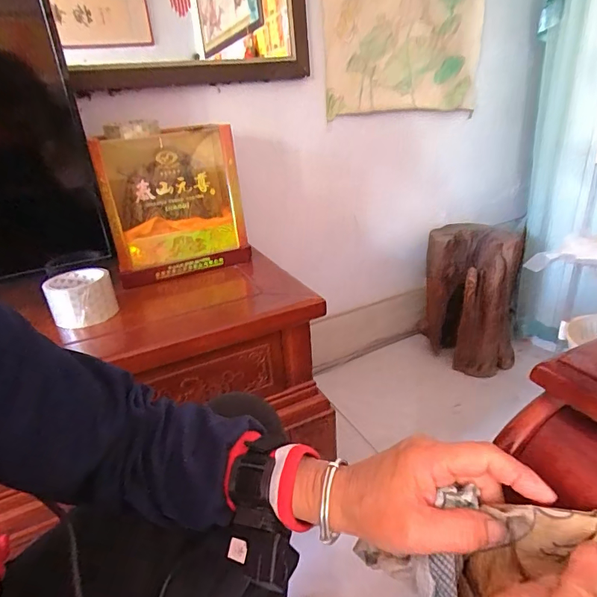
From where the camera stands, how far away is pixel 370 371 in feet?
4.29

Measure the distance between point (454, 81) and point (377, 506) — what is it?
1.19m

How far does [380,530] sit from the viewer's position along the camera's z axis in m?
0.26

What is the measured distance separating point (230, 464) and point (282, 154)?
0.99 m

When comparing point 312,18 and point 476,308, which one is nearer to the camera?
point 312,18

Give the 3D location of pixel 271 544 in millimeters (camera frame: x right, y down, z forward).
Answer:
(-19, 173, 292)

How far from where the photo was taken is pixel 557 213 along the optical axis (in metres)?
1.15

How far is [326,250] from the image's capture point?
1.28 metres

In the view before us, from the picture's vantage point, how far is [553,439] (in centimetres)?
28.1

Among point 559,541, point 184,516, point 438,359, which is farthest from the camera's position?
point 438,359

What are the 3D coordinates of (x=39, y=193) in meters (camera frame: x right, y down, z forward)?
(-0.784, -0.317, 1.256)

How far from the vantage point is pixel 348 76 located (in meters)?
1.08

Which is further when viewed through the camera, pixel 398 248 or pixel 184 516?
pixel 398 248

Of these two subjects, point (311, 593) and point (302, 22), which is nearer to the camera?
point (311, 593)

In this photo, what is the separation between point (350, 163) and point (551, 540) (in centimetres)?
106.5

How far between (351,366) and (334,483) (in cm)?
103.6

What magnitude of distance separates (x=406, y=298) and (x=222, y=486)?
114.4cm

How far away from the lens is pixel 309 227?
1.26 metres

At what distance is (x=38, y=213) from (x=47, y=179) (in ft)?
0.42

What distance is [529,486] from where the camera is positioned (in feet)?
0.82

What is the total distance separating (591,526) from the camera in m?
0.23

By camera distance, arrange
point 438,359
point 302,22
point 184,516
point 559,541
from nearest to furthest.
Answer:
1. point 559,541
2. point 184,516
3. point 302,22
4. point 438,359

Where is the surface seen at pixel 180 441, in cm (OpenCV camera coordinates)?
(-9.5, 11.5, 33.6)
